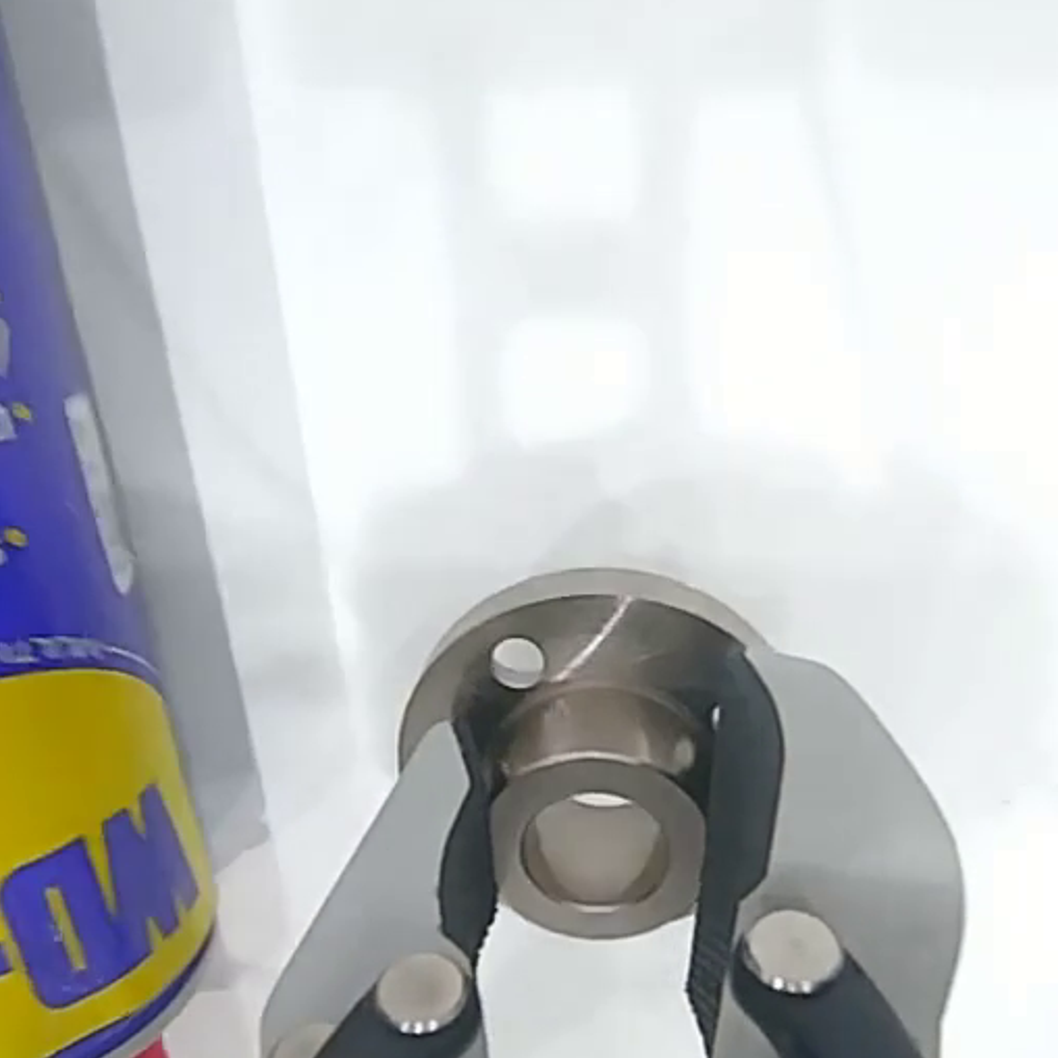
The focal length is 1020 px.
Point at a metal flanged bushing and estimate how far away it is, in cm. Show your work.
Location: (583, 680)
Opposite edges: (523, 915), (607, 572)
Size in pixels = sqrt((607 - 523)**2 + (915 - 572)**2) = 353 px
Physical size ~ 4.6 cm
Depth = focal length * physical size / size in pixels = 1020 * 4.6 / 353 = 13.3 cm
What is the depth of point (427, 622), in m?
0.17
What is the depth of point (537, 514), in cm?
15.9
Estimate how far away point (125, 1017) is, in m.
0.15
